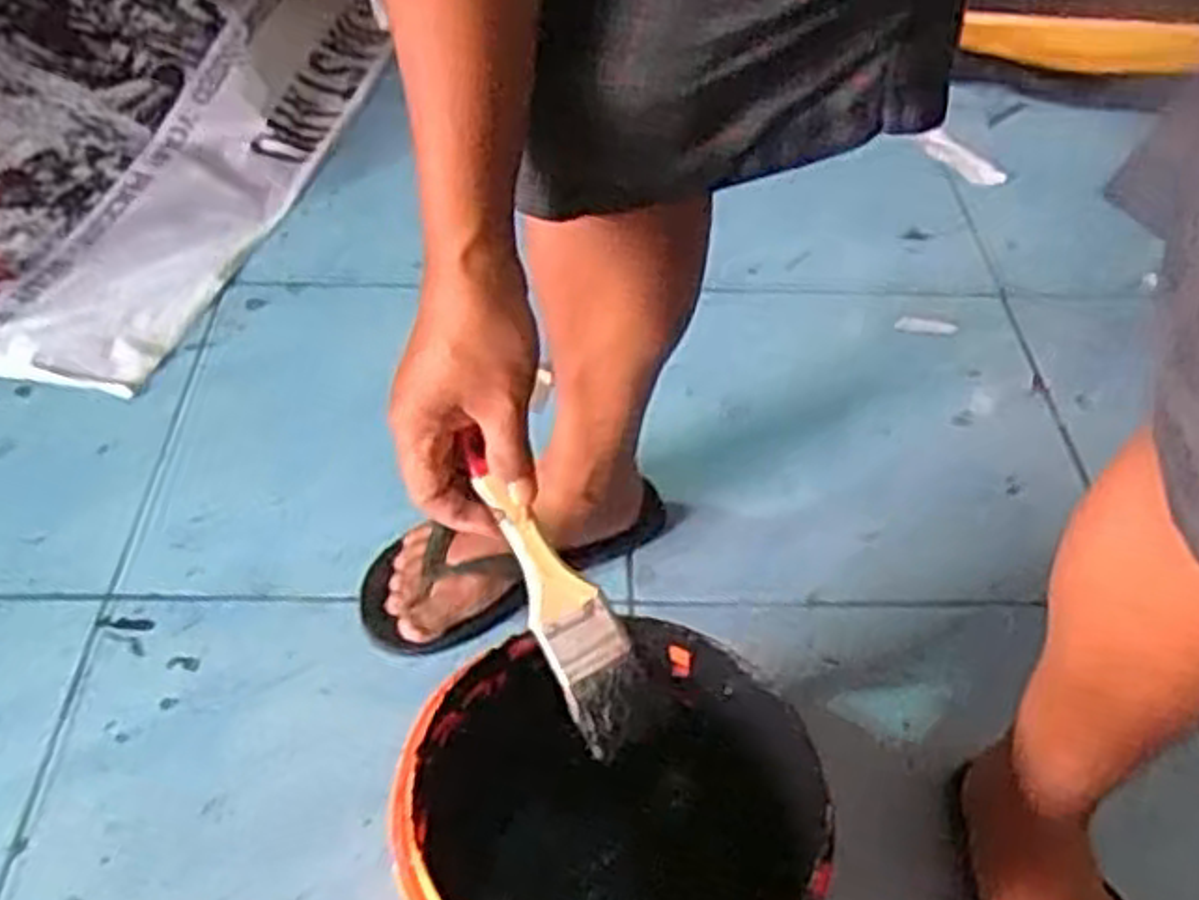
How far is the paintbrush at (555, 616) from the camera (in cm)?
54.8
